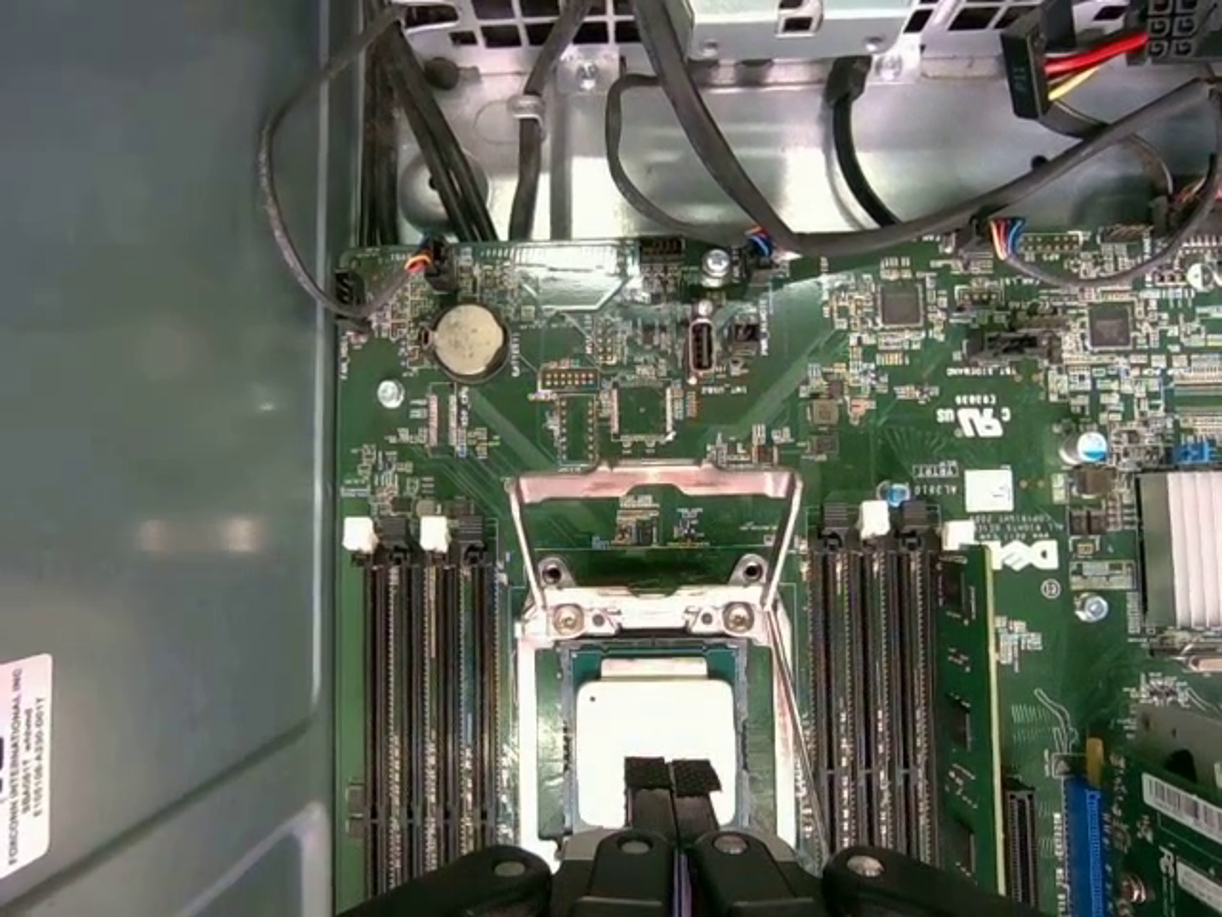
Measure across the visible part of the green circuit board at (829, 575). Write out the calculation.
Physical size ≈ 22.4 cm
Edge pixels: (338, 575), (1140, 575)
Apparent size = 1140 - 338 = 802 px
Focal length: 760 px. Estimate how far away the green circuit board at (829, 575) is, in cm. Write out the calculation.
Depth = focal length * physical size / apparent size = 760 * 22.4 / 802 = 21.2 cm
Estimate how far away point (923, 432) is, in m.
0.212
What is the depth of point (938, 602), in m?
0.201
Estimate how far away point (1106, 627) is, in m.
0.206
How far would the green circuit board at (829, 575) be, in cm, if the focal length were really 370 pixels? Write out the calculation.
Depth = focal length * physical size / apparent size = 370 * 22.4 / 802 = 10.3 cm
